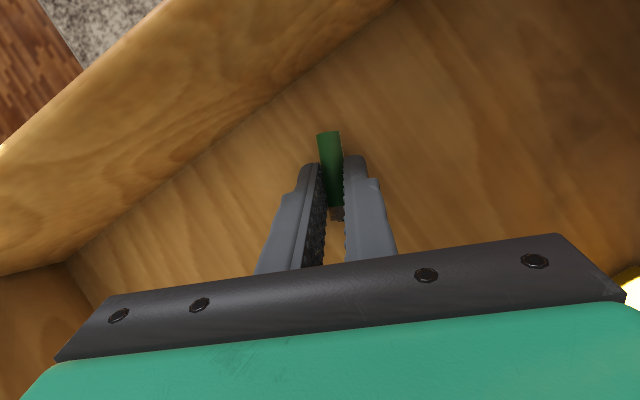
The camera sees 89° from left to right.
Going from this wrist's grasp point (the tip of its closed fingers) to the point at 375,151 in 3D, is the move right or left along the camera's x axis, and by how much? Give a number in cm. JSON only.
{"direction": "right", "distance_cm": 2.6}

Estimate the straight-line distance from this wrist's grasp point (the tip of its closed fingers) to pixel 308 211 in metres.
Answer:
0.060

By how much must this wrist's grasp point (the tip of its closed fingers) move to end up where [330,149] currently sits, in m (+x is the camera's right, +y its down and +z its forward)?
(-0.003, -0.015, -0.008)

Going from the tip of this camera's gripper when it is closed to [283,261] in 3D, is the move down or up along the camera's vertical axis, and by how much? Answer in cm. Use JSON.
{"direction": "down", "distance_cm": 3.1}

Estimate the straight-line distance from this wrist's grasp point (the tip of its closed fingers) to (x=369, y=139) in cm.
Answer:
4.0

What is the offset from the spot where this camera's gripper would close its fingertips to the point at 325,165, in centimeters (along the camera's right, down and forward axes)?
(-0.6, -0.7, -0.7)

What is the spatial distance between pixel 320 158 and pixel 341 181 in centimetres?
1.8

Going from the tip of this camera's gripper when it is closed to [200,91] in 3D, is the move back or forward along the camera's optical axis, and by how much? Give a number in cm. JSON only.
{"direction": "back", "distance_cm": 2.9}

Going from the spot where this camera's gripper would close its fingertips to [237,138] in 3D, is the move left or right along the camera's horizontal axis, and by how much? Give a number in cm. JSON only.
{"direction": "left", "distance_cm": 6.4}

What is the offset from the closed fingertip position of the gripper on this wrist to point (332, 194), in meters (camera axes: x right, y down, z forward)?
(-0.002, 0.009, -0.007)

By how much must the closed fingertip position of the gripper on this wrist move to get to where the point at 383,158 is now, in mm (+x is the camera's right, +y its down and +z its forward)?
(31, -14, 19)

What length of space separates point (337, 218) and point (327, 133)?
0.153ft

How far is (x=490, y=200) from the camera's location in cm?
19.6

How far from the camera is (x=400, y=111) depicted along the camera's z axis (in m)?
0.202

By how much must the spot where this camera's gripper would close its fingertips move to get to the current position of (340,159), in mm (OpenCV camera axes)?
(2, -10, -7)

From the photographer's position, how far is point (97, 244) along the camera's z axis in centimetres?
23.6

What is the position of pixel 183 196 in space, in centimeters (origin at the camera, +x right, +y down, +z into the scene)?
(-9.4, -0.2, 22.5)

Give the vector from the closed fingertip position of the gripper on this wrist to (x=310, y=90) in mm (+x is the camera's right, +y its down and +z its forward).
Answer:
(-15, -58, 24)

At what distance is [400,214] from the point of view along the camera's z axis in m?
0.204
